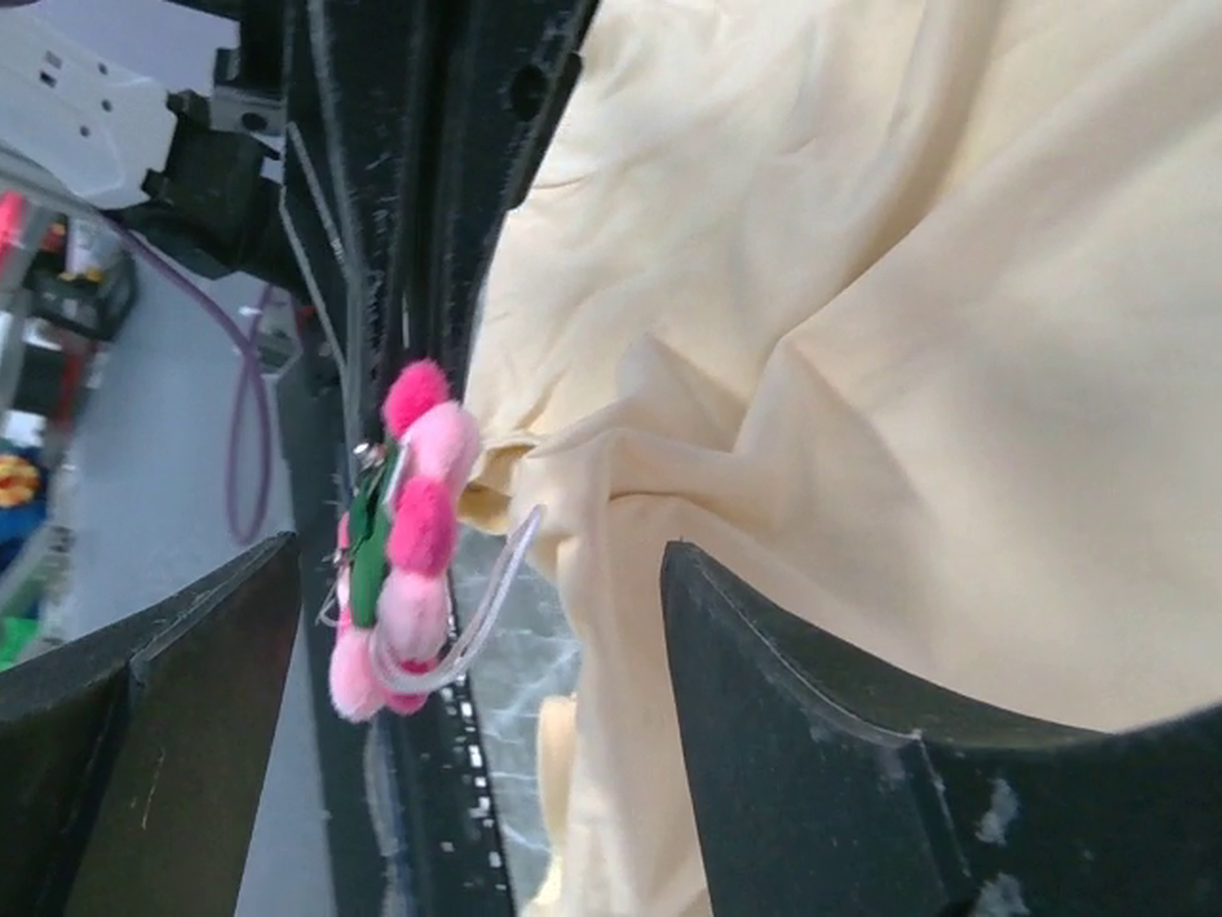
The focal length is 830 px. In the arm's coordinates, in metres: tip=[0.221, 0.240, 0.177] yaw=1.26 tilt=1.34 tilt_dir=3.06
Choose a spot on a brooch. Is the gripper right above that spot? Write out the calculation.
Brooch: at (407, 553)
Where the gripper would land: (477, 558)
Offset right in the image: about 0.000 m
Offset up in the image: about -0.002 m
Image right, in the arm's axes = (cos(yaw), sin(yaw)) = (cos(1.26), sin(1.26)) = (0.306, 0.952)
Image up, in the arm's axes = (-sin(yaw), cos(yaw)) = (-0.952, 0.306)
Move = offset right * image right + offset up * image up = 0.000 * (0.306, 0.952) + (-0.002) * (-0.952, 0.306) = (0.002, -0.001) m
New position = tip + move = (0.221, 0.240) + (0.002, -0.001) = (0.223, 0.239) m
Length of the move = sqrt(0.002^2 + (-0.001)^2) = 0.002 m
Lined up (within 0.02 m)? 0.002 < 0.02, so yes
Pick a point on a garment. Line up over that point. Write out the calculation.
Garment: at (927, 287)
Where the gripper would land: (477, 558)
Offset right in the image: about 0.042 m
Offset up in the image: about 0.109 m
Image right, in the arm's axes = (cos(yaw), sin(yaw)) = (cos(1.26), sin(1.26)) = (0.306, 0.952)
Image up, in the arm's axes = (-sin(yaw), cos(yaw)) = (-0.952, 0.306)
Move = offset right * image right + offset up * image up = 0.042 * (0.306, 0.952) + 0.109 * (-0.952, 0.306) = (-0.091, 0.073) m
New position = tip + move = (0.221, 0.240) + (-0.091, 0.073) = (0.130, 0.313) m
Length of the move = sqrt((-0.091)^2 + 0.073^2) = 0.117 m
Lined up before the move (within 0.02 m)? 0.117 >= 0.02, so no
